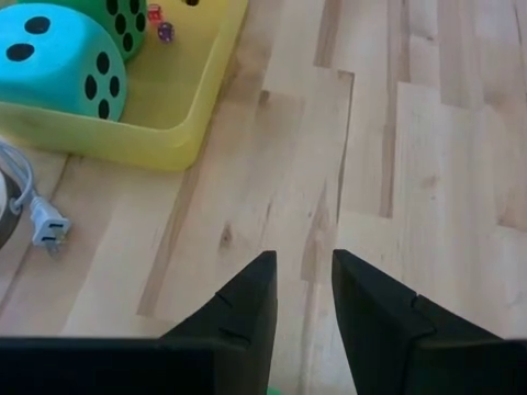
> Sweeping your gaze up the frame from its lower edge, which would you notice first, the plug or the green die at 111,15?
the plug
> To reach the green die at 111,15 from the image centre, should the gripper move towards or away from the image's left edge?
towards
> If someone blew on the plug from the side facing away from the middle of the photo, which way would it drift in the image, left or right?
right
